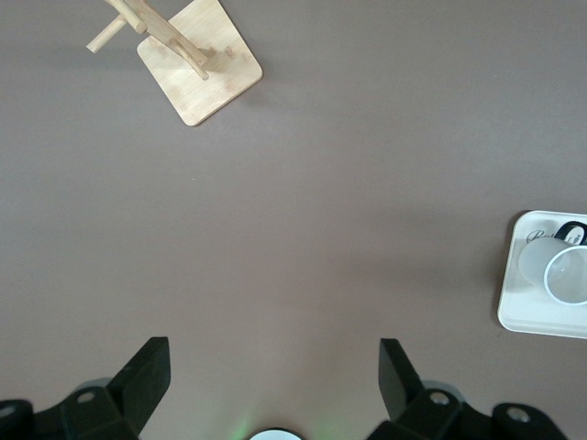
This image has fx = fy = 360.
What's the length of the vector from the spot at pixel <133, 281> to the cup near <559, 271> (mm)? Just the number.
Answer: 776
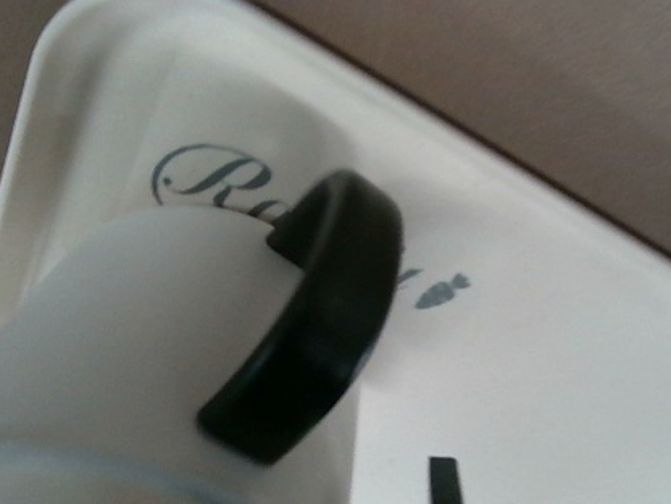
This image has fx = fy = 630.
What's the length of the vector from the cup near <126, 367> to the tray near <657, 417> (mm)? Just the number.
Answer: 163
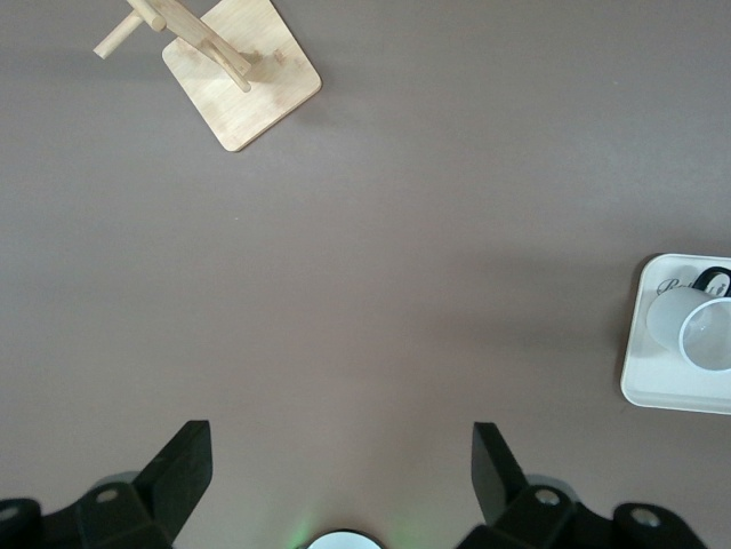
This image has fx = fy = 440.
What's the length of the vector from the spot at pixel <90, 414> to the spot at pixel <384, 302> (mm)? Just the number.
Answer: 508
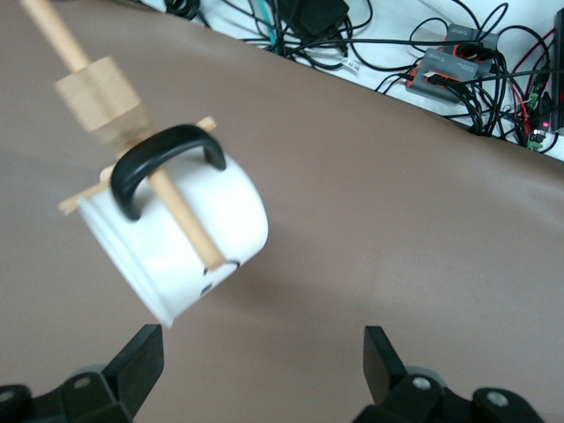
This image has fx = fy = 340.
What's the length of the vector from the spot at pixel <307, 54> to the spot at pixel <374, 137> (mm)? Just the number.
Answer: 173
